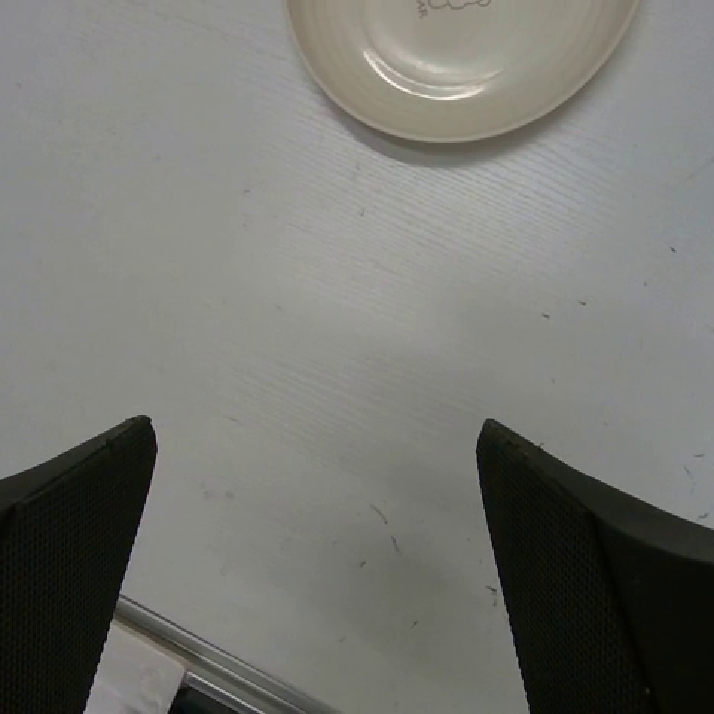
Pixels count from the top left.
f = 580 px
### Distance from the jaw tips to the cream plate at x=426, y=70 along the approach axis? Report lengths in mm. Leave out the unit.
274

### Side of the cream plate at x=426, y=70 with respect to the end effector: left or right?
right

